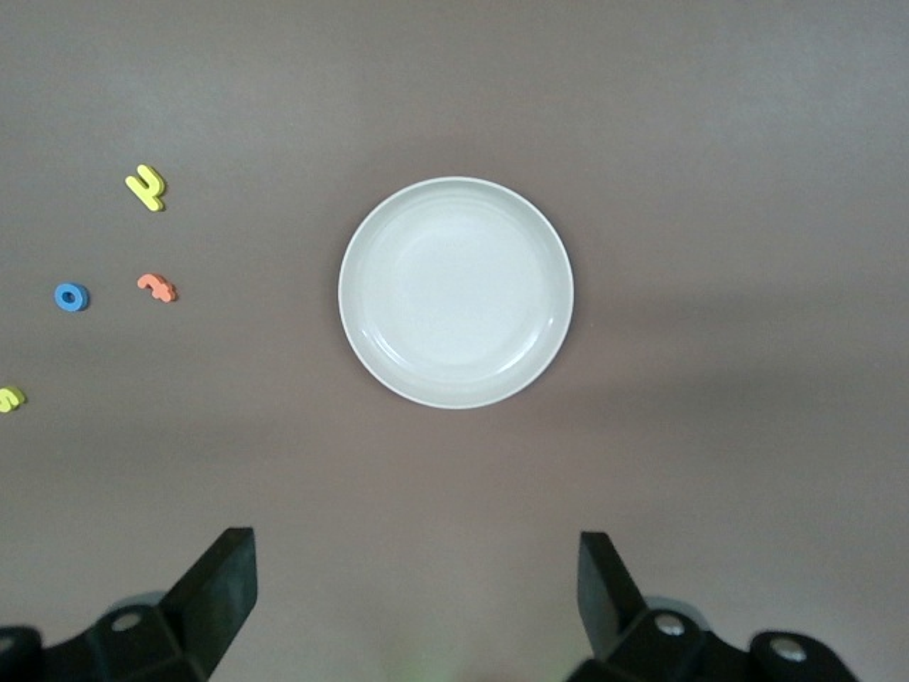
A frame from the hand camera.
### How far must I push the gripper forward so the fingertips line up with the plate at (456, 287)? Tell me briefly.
The gripper's remaining advance to be level with the plate at (456, 287) is 32.8 centimetres.

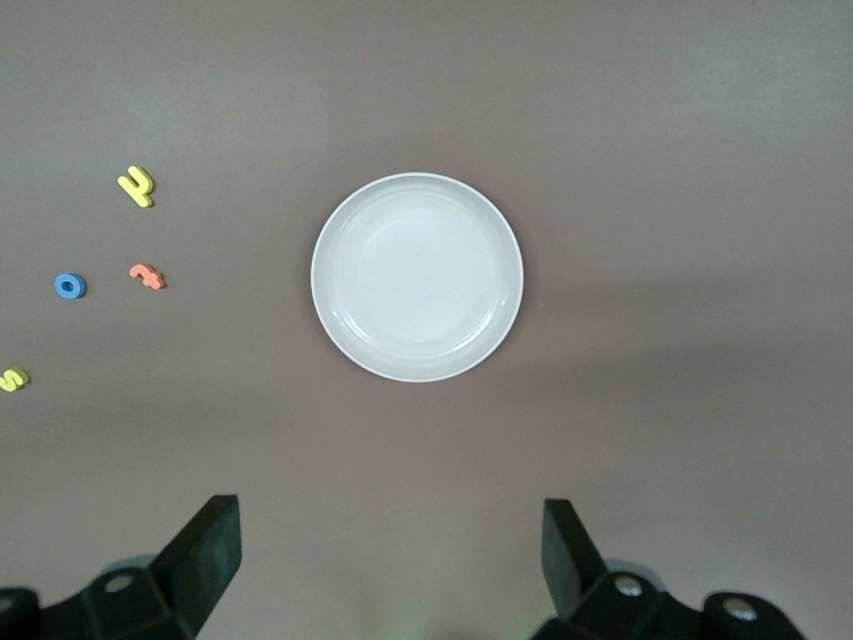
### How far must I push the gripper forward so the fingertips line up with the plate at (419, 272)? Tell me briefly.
The gripper's remaining advance to be level with the plate at (419, 272) is 34.7 centimetres.

